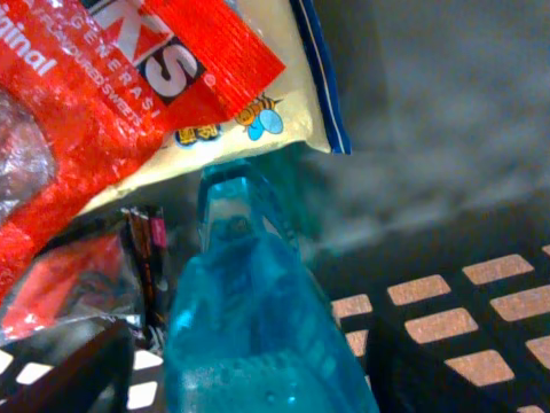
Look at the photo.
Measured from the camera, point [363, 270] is 199 millimeters away.
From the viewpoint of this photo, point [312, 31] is 138 millimeters away.
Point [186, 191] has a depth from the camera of 182 millimeters.
